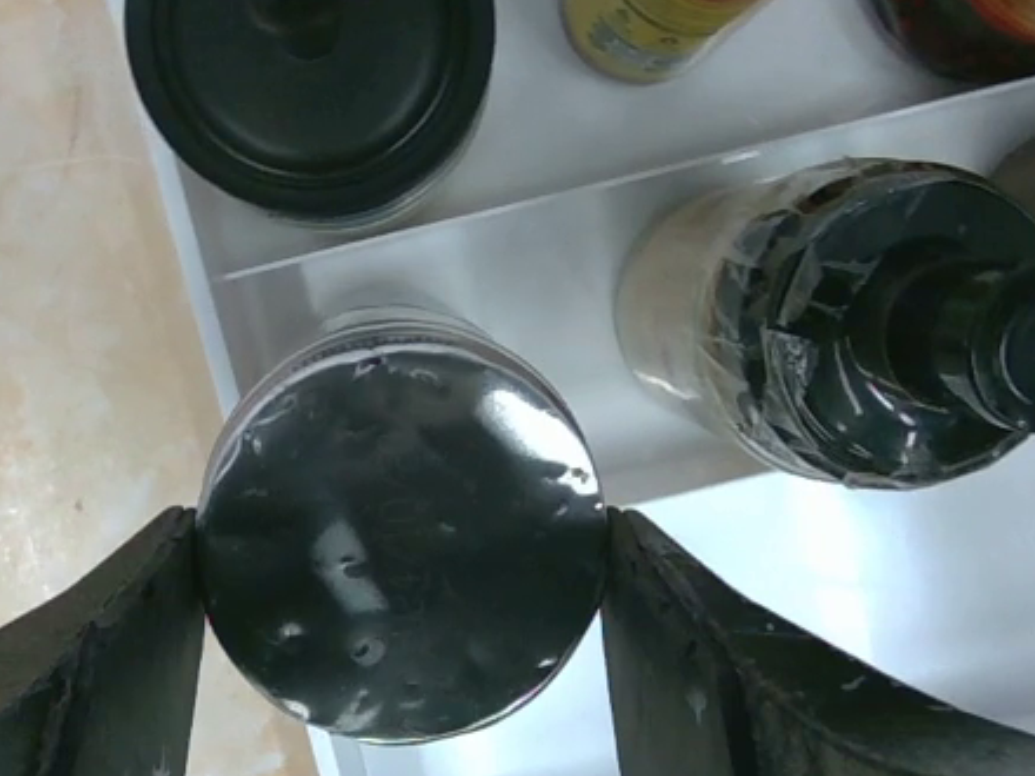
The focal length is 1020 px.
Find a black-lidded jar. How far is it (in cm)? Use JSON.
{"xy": [306, 22], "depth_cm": 13.5}
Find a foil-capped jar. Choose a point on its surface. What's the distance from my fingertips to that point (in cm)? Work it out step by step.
Where the fingertips would meet: at (404, 534), depth ~ 14.9 cm
Foil-capped jar: at (403, 532), depth ~ 13.3 cm
Forward = object depth - fingertip depth = 13.3 - 14.9 = -1.6 cm
Right of the fingertips ~ 0.0 cm
Down from the fingertips ~ -0.2 cm
Distance = sqrt(forward**2 + right**2 + down**2) = sqrt((-1.6)**2 + 0.0**2 + (-0.2)**2) = 1.6 cm
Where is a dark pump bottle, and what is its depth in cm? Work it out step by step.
Location: (873, 332)
Edges: (832, 164), (915, 487)
Size in pixels = sqrt((915 - 832)**2 + (487 - 164)**2) = 333 px
Physical size ~ 5.9 cm
Depth = focal length * physical size / size in pixels = 1020 * 5.9 / 333 = 18.1 cm
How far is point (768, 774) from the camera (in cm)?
7.9
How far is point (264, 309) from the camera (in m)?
0.284
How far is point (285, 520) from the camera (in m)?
0.131
